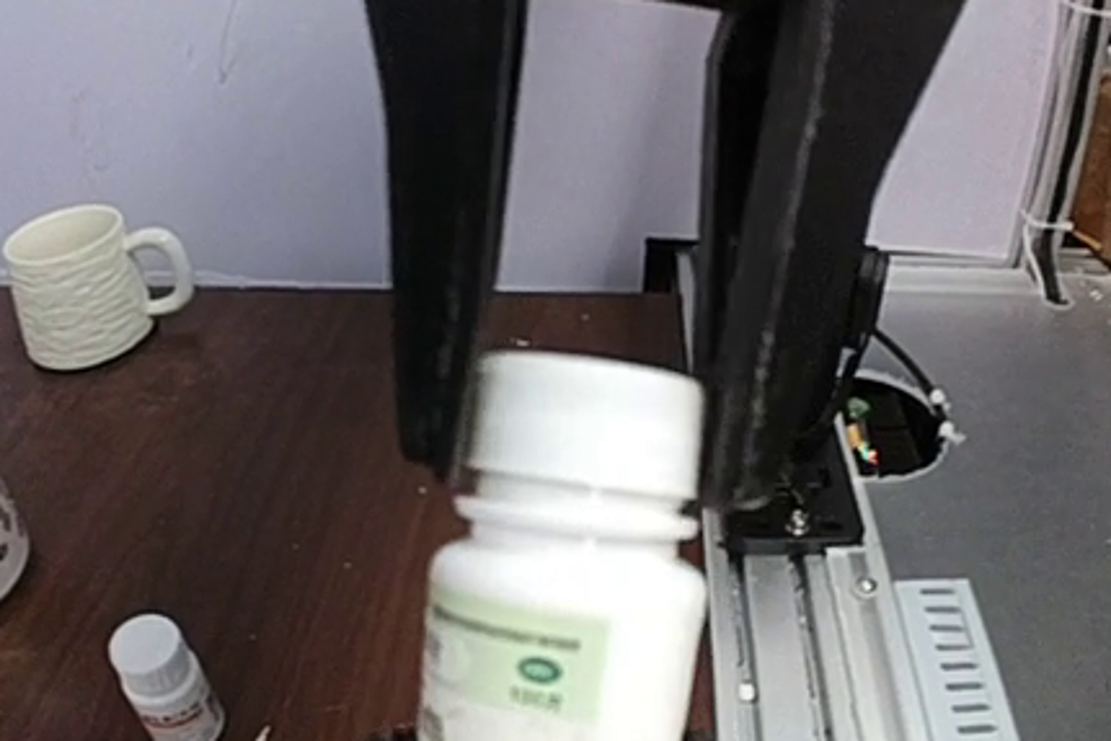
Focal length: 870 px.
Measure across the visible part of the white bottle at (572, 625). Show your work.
True size ≈ 2.6 cm
Opposite edges: (429, 605), (695, 643)
Size in pixels = √((695 - 429)² + (643 - 605)²) = 269 px
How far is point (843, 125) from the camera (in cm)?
7.4
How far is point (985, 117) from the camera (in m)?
0.582
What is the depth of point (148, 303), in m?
0.583
